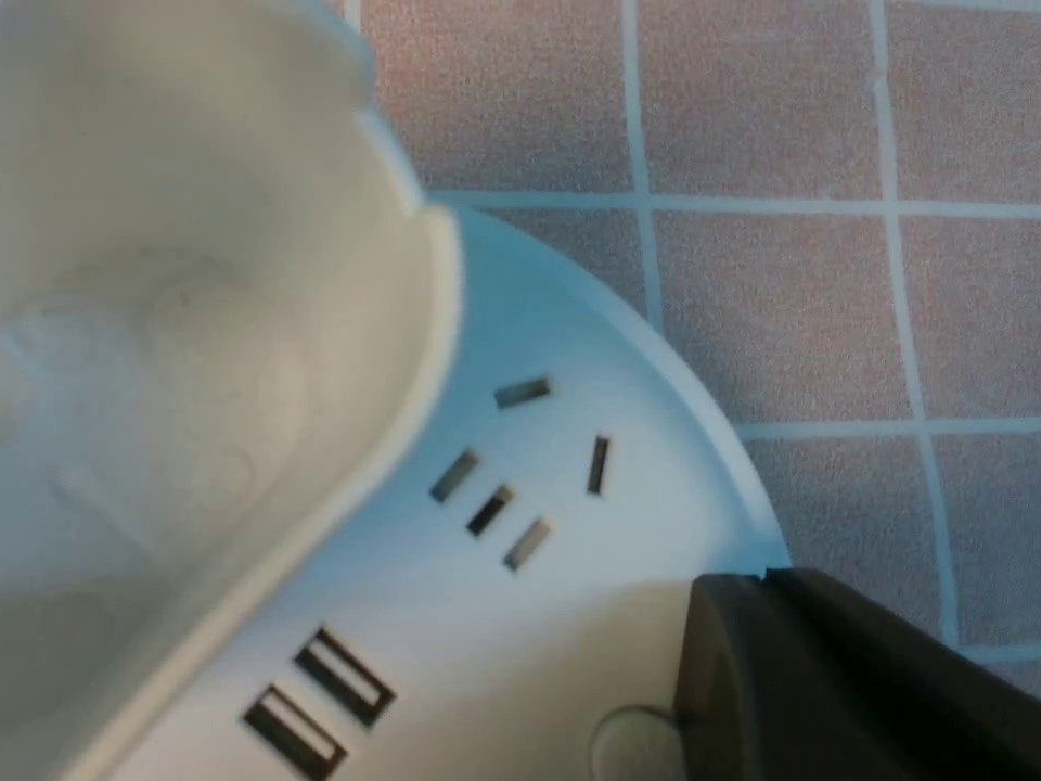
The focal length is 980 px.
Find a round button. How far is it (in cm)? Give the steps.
Location: (635, 747)
Endpoints: (591, 744), (681, 744)
Size in the image = 681 - 591 = 90 px
Actual size ≈ 1.1 cm
Distance = focal length · actual size / size in the image = 980 · 1.1 / 90 = 12.0 cm
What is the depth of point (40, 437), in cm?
10.8
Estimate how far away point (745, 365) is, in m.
0.158
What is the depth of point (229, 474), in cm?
11.1
